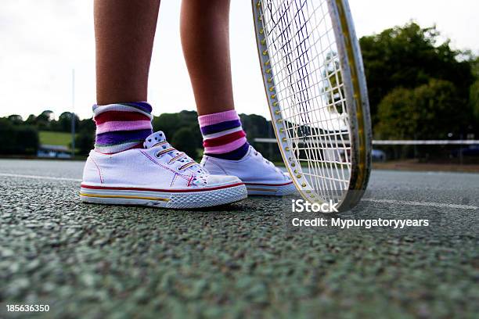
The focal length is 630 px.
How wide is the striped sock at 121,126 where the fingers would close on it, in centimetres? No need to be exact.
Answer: About 8 centimetres, judging by the image.
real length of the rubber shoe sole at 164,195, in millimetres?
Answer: It's 219 millimetres long.
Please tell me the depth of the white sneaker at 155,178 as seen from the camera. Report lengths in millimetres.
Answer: Around 845 millimetres.
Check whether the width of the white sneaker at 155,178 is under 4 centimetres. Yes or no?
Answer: no
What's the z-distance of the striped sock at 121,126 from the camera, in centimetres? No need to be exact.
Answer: 86 centimetres or so.
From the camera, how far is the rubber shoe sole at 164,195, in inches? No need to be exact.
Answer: It's 32 inches away.
